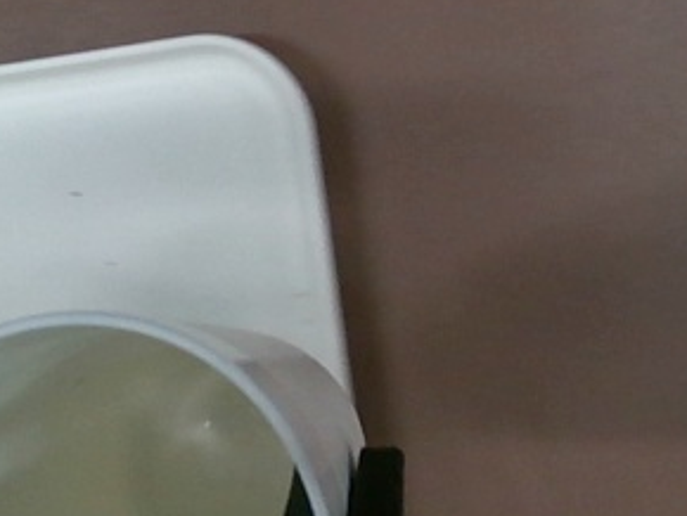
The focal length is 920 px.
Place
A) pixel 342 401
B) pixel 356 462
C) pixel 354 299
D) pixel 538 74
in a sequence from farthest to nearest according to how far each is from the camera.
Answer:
pixel 354 299, pixel 538 74, pixel 342 401, pixel 356 462

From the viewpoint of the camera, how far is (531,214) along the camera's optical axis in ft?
0.92

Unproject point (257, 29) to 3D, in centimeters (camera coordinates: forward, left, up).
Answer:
(28.7, 2.7, 7.2)

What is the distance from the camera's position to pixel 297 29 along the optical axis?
0.932 feet

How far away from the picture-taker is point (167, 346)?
0.20m

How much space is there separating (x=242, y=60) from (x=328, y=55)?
26 mm

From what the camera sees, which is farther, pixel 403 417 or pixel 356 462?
pixel 403 417

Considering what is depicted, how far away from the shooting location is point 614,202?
274mm

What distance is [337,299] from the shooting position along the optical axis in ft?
0.96

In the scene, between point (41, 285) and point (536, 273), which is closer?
point (536, 273)

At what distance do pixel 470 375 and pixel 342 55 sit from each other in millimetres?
108

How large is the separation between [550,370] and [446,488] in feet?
0.17

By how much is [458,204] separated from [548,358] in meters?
0.06

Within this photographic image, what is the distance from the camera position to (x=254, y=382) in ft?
0.46

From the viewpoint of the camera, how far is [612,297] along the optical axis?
0.916 feet

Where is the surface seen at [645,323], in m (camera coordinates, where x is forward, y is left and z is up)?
(0.278, -0.093, -0.020)

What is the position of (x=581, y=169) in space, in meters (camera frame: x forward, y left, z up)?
(0.274, -0.073, 0.027)

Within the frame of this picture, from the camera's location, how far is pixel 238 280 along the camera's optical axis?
11.79 inches

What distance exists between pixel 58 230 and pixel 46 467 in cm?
13.7

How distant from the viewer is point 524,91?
0.897 feet

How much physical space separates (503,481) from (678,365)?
6.6cm

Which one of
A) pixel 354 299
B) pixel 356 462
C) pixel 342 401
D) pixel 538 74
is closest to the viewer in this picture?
pixel 356 462
